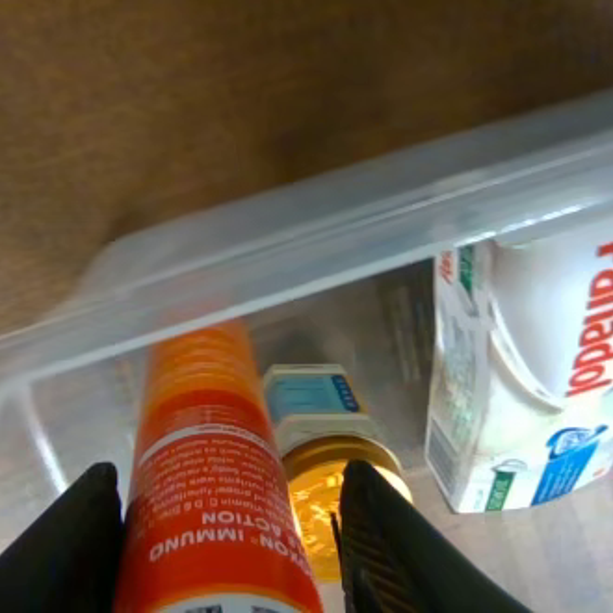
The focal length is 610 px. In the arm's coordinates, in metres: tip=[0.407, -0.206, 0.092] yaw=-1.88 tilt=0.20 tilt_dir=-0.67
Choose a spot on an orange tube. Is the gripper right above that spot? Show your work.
Orange tube: at (216, 548)
Going straight down, the gripper lands at: (211, 301)
Error right in the image ≈ -0.003 m
Error up in the image ≈ 0.010 m, ignoring height (the point only appears below the landing spot because of the viewpoint)
Image right, in the arm's axes = (cos(yaw), sin(yaw)) = (cos(-1.88), sin(-1.88)) = (-0.304, -0.953)
Image up, in the arm's axes = (-sin(yaw), cos(yaw)) = (0.953, -0.304)
Move = error right × image right + error up × image up = -0.003 × (-0.304, -0.953) + 0.010 × (0.953, -0.304) = (0.010, 0.000) m
Goal = tip + move = (0.407, -0.206) + (0.010, 0.000) = (0.417, -0.206) m
Length of the move = √(0.010² + 0.000²) = 0.010 m
Lined up (within 0.02 m)? 0.010 < 0.02, so yes
